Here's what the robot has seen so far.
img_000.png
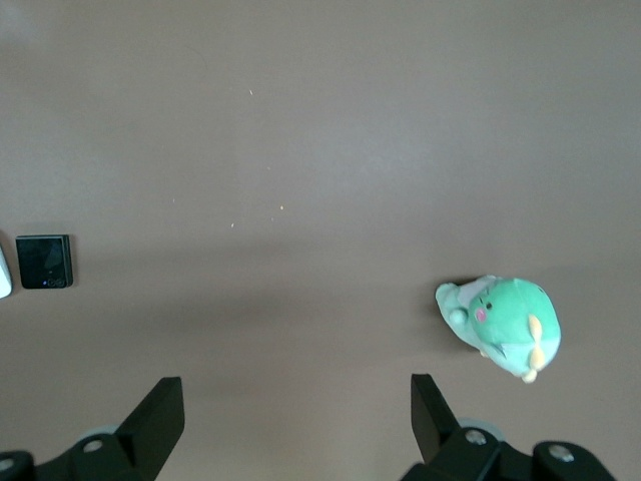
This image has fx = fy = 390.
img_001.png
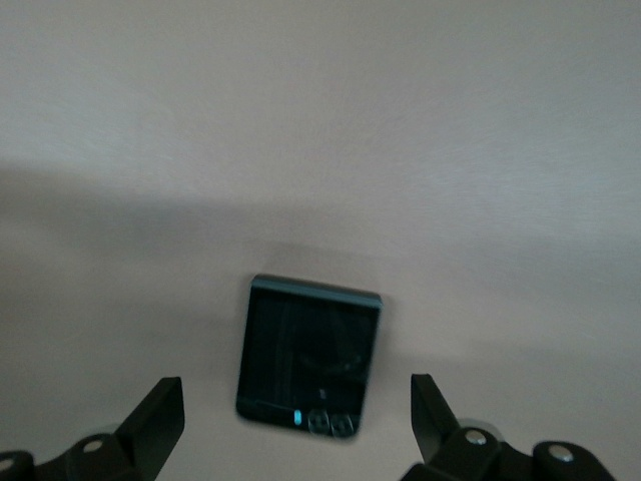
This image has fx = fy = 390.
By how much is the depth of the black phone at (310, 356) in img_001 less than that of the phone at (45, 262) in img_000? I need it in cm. 38.9 cm.
